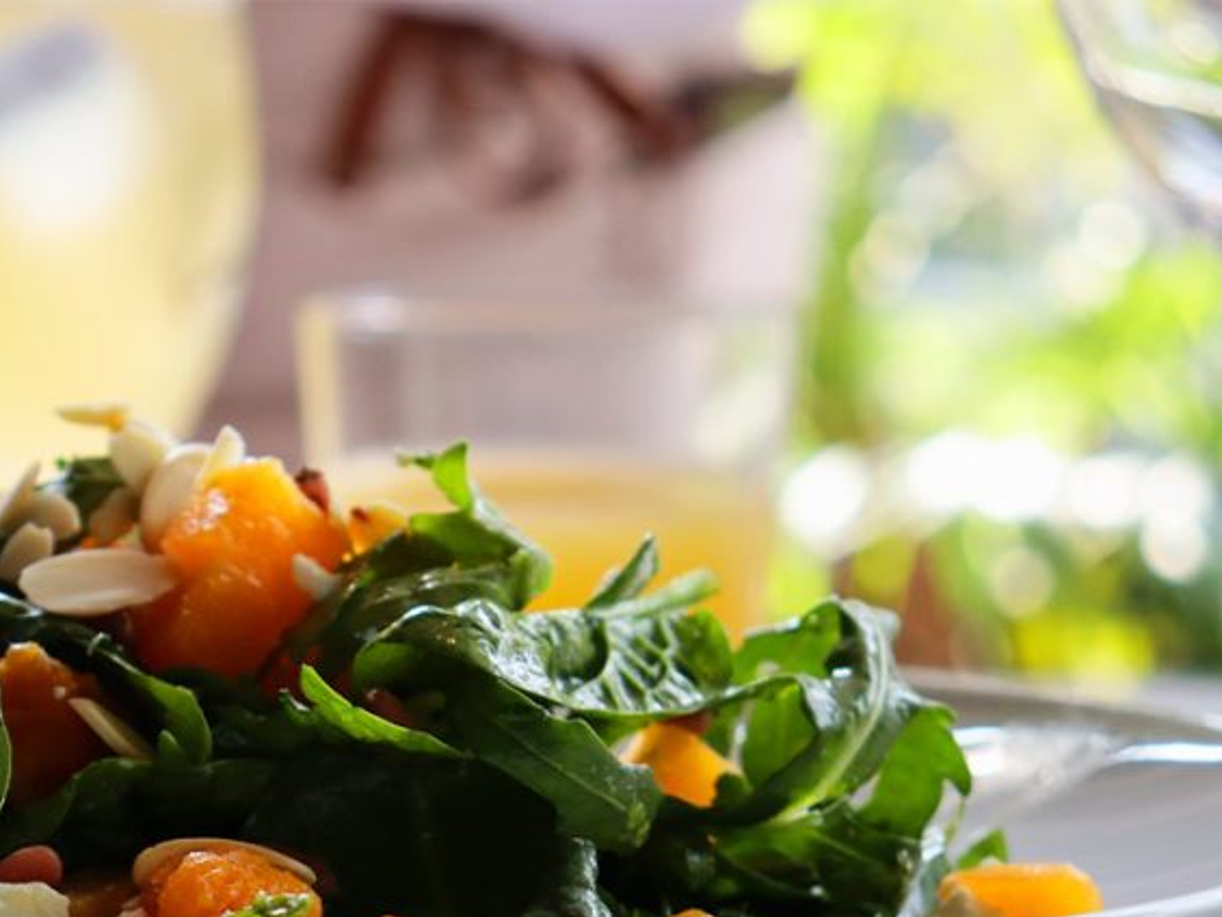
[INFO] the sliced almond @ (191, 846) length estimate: 0.8 inches.
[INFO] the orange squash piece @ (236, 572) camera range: 17.1 inches.
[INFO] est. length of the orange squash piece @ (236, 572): 1.0 inches.
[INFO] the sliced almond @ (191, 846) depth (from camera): 16.0 inches.
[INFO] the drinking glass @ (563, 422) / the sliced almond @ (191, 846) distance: 12.7 inches.
